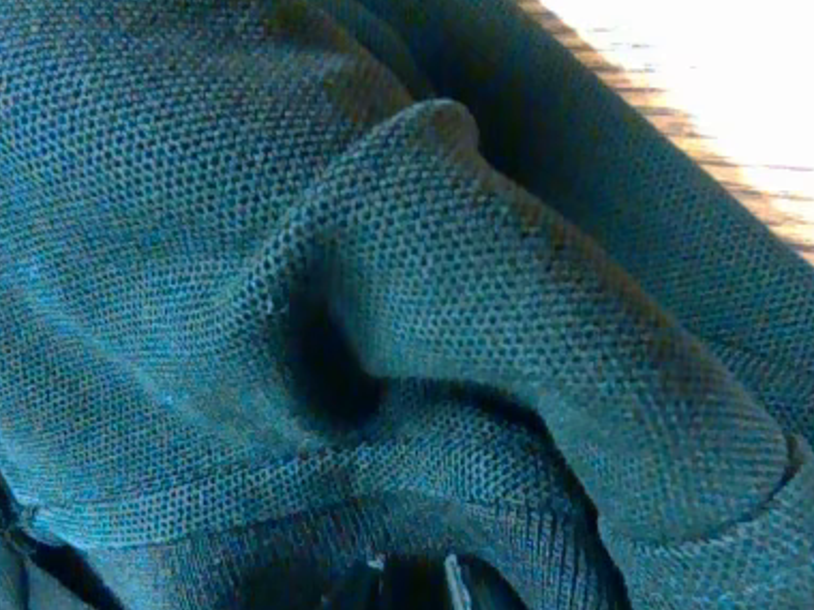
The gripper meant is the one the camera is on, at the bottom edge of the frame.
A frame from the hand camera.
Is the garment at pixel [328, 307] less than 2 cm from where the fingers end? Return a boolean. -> False
